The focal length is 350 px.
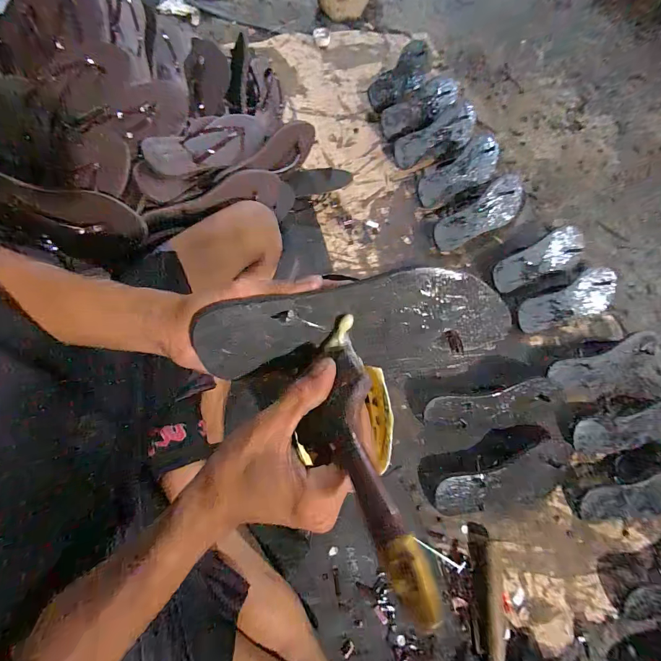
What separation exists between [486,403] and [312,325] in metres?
0.43

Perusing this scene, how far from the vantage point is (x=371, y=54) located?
0.91m

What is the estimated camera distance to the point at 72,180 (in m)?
0.51

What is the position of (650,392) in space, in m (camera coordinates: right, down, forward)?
(0.604, 0.117, 0.651)

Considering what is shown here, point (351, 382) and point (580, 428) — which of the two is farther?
point (580, 428)

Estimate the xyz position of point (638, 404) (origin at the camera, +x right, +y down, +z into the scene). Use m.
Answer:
(0.556, 0.134, 0.624)

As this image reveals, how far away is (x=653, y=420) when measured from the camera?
61.1 cm

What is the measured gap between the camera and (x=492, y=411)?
58.0 centimetres

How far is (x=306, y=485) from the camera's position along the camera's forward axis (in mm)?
222

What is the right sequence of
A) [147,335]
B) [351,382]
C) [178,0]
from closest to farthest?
[351,382], [147,335], [178,0]

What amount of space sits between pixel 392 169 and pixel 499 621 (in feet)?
2.79

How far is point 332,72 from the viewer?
88.1cm

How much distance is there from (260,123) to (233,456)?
73.6 centimetres

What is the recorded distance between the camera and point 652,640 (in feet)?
1.68

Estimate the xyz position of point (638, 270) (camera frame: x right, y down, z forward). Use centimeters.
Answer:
(69.3, -13.4, 77.6)

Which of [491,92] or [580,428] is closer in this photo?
[580,428]

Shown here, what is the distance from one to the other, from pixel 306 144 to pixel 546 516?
2.662ft

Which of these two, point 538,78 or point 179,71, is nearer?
point 179,71

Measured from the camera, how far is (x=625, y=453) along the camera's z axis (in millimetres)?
599

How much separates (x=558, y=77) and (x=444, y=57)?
315mm

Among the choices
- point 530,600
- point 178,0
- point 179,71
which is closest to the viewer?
point 530,600

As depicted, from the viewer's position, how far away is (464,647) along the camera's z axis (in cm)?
46.6

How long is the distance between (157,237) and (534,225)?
0.81 meters
